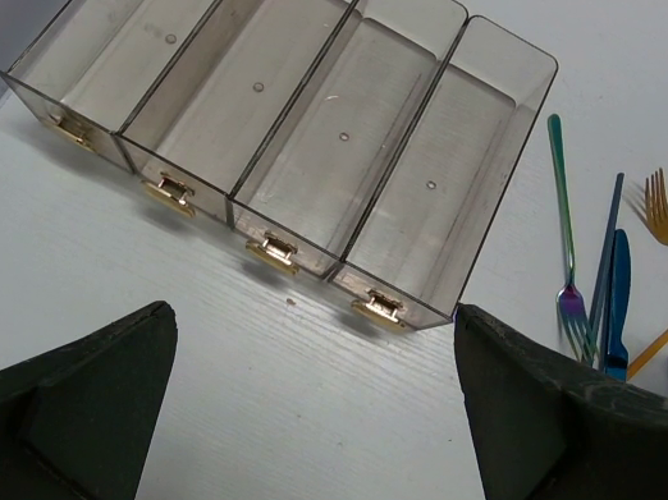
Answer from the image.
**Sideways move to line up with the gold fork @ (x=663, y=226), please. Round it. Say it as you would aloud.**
twenty-nine centimetres to the right

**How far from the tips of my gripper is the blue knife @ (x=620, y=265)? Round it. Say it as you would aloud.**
thirty-six centimetres

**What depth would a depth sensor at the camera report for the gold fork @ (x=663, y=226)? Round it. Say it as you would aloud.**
forty-three centimetres

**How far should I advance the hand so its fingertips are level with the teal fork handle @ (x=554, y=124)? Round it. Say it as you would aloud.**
twenty-nine centimetres

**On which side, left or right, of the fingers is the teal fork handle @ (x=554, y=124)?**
right

